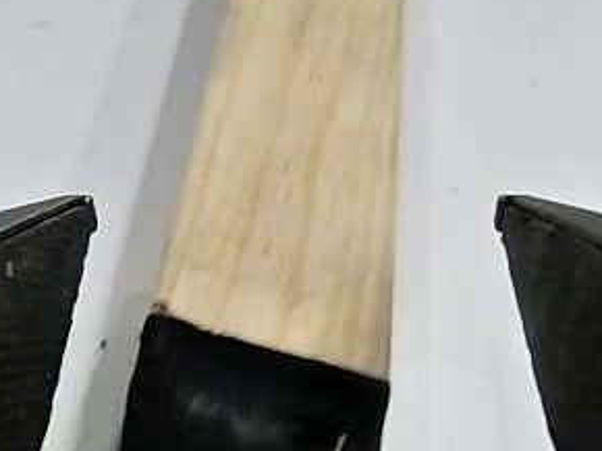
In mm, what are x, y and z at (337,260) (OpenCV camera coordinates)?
(6, 6, 106)

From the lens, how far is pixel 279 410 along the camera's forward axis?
0.10m

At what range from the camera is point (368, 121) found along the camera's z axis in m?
0.12

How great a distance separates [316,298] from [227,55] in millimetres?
50

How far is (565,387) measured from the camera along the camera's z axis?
0.08 metres

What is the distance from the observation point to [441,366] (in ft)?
0.41

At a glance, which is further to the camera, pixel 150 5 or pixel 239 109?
pixel 150 5

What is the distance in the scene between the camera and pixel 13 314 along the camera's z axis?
0.249 ft

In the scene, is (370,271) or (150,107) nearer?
(370,271)

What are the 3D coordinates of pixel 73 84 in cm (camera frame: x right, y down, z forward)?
(-4.7, -2.9, 12.8)

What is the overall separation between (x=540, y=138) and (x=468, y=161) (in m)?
0.02

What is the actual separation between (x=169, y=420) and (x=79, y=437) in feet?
0.07

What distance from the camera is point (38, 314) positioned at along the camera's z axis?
0.08 m

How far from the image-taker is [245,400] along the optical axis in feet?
0.31

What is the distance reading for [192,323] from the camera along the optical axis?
0.316 ft

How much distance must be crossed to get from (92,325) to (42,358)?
1.12 inches

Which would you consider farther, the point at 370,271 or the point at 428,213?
the point at 428,213

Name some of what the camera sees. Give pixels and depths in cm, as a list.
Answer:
- loose leg [299, 36]: 12.5 cm
